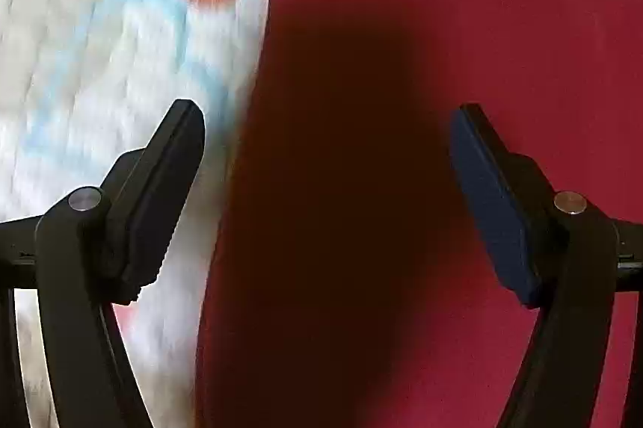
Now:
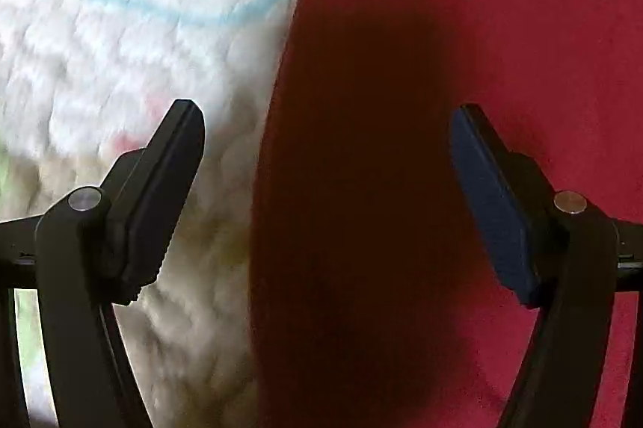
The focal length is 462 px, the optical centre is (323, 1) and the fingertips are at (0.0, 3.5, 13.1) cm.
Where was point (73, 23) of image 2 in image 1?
[11, 178]
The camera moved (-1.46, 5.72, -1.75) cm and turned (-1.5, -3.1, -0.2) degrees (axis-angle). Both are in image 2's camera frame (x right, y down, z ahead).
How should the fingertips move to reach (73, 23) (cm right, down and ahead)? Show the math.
Same point in image 1: (11, 178)
Lens distortion: too large to triangulate
Depth ≈ 16.9 cm
Right of the camera ≈ -10.2 cm
Down from the camera ≈ 0.9 cm
From the fingertips = (right, down, depth) - fingertips = (-10.2, 0.9, 16.9) - (0.0, 3.5, 13.1) = (-10.2, -2.6, 3.8) cm
Would closing now pinch that exact spot? no
